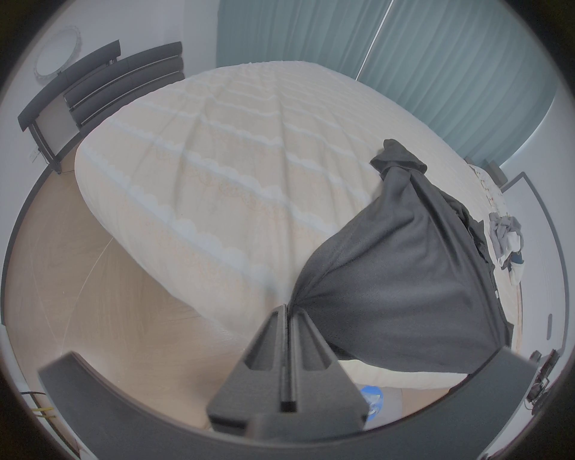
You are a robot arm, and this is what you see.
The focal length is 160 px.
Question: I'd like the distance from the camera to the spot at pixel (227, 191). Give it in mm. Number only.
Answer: 146

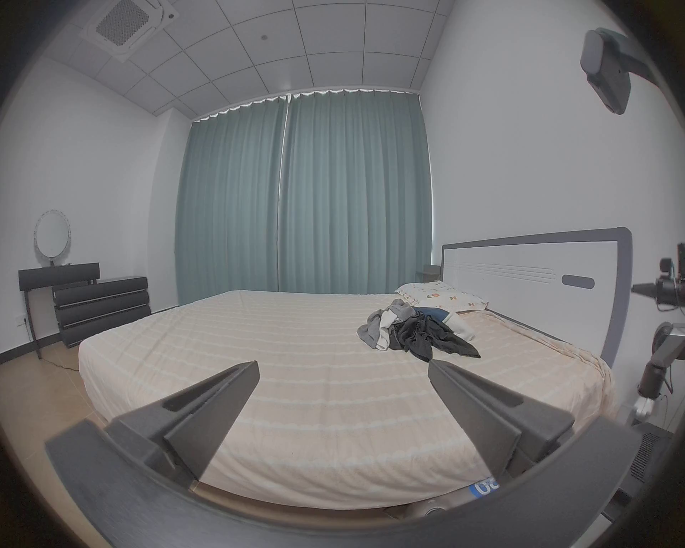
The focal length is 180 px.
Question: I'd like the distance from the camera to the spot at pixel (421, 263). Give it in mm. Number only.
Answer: 1962

